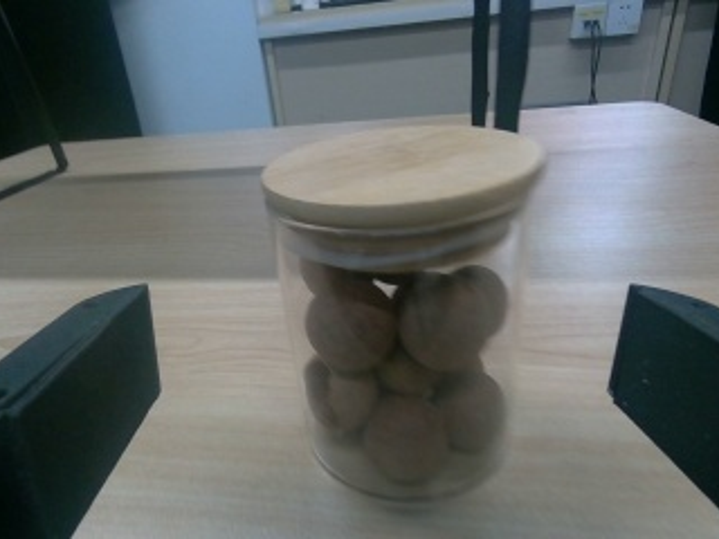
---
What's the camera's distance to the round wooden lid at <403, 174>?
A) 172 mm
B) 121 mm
B) 121 mm
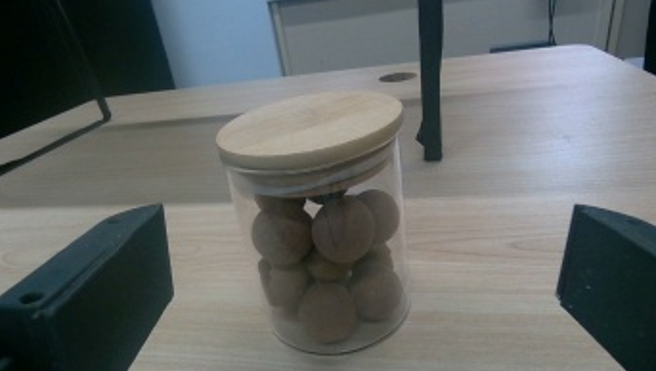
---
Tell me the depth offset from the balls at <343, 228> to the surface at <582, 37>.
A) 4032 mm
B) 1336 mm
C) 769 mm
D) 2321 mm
B) 1336 mm
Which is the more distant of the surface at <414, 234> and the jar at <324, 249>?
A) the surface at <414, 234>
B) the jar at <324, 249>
A) the surface at <414, 234>
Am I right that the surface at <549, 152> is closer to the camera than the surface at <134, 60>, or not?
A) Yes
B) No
A) Yes
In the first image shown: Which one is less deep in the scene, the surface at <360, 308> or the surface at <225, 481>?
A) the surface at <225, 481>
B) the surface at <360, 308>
B) the surface at <360, 308>
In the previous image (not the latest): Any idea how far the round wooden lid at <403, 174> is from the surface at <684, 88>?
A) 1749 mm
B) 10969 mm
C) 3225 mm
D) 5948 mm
A) 1749 mm
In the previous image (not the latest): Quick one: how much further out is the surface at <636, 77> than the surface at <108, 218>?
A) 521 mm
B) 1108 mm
B) 1108 mm
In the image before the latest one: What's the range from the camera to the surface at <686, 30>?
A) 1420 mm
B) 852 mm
A) 1420 mm
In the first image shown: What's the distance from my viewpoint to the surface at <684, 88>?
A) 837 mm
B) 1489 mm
B) 1489 mm
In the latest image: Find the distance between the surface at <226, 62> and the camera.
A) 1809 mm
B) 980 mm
A) 1809 mm
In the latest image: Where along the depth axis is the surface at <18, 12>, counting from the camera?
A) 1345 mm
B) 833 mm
A) 1345 mm
